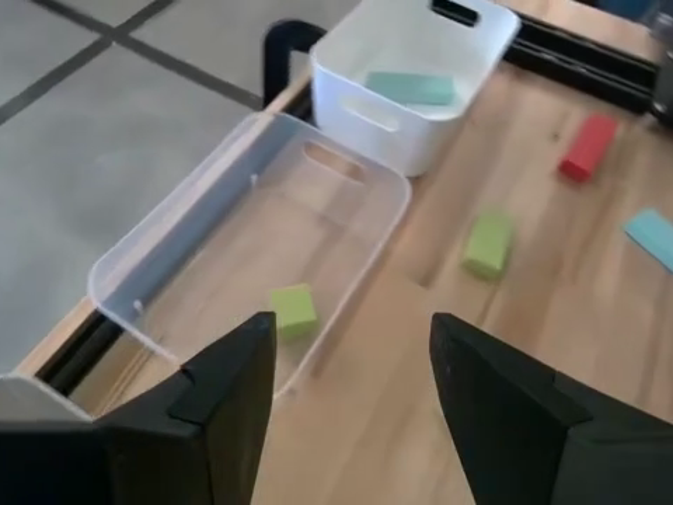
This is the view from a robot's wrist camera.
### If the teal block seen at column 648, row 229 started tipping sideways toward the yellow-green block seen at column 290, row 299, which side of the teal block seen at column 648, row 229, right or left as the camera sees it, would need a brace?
Left.

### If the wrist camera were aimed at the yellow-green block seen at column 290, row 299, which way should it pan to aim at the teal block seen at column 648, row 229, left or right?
Right.

